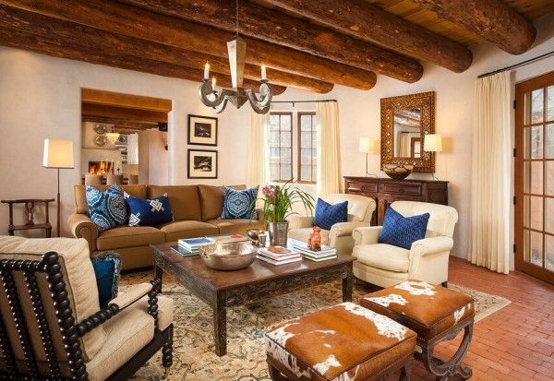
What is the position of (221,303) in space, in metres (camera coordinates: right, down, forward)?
(-0.34, 0.68, 2.12)

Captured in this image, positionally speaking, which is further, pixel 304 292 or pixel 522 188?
pixel 522 188

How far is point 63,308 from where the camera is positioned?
3.96 feet

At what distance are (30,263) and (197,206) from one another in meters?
3.65

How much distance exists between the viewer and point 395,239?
3275 mm

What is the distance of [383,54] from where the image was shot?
4438mm

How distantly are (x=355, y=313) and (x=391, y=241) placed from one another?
1.72m

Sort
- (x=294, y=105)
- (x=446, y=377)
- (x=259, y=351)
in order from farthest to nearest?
1. (x=294, y=105)
2. (x=259, y=351)
3. (x=446, y=377)

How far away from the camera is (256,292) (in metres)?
2.26

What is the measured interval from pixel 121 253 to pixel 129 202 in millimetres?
683

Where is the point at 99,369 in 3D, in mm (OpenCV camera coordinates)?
(-690, 696, 1366)

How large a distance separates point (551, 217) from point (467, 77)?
1991mm

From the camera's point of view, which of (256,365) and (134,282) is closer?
(256,365)

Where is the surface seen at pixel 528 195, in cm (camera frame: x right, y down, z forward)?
(280, 5, 391)

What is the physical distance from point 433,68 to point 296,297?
3767 millimetres

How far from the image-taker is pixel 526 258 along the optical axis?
394cm

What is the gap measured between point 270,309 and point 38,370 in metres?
1.75

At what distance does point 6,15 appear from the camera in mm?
3523

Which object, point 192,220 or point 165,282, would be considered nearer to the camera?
point 165,282

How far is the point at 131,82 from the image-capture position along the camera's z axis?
5.46 meters

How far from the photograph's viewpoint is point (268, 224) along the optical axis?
2.95 m

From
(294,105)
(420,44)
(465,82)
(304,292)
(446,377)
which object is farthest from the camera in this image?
(294,105)

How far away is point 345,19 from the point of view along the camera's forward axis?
3141mm
